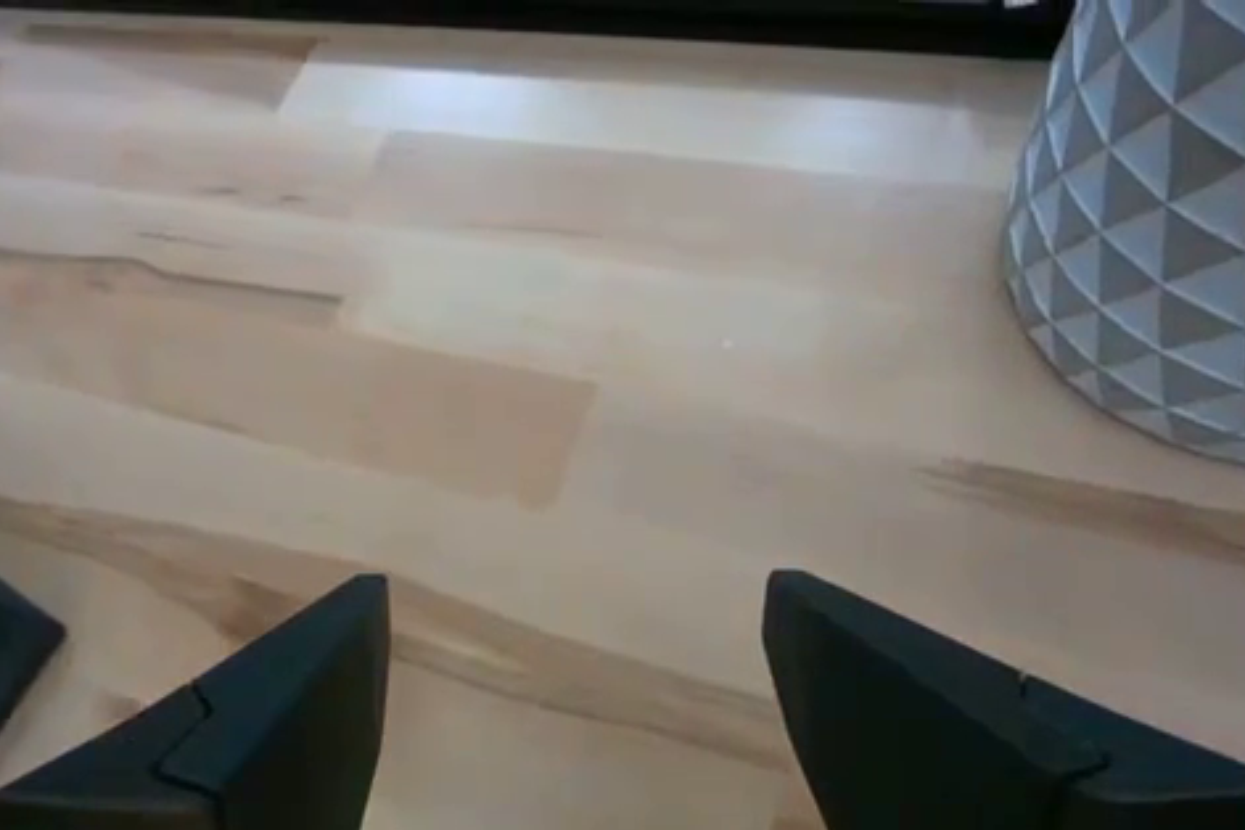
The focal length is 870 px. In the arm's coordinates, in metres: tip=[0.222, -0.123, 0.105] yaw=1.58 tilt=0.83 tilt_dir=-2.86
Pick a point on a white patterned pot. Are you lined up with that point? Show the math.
White patterned pot: pixel (1185, 223)
Going straight down, the gripper lands at: (697, 742)
Gap right in the picture ≈ 0.106 m
Gap up in the picture ≈ 0.083 m
Picture right, in the arm's axes = (cos(yaw), sin(yaw)) = (cos(1.58), sin(1.58)) = (-0.009, 1.000)
Picture up, in the arm's axes = (-sin(yaw), cos(yaw)) = (-1.000, -0.009)
Move = gap right × picture right + gap up × picture up = 0.106 × (-0.009, 1.000) + 0.083 × (-1.000, -0.009) = (-0.084, 0.105) m
Goal = tip + move = (0.222, -0.123) + (-0.084, 0.105) = (0.138, -0.018) m
Length of the move = √((-0.084)² + 0.105²) = 0.134 m
Lined up (within 0.02 m)? 0.134 ≥ 0.02, so no
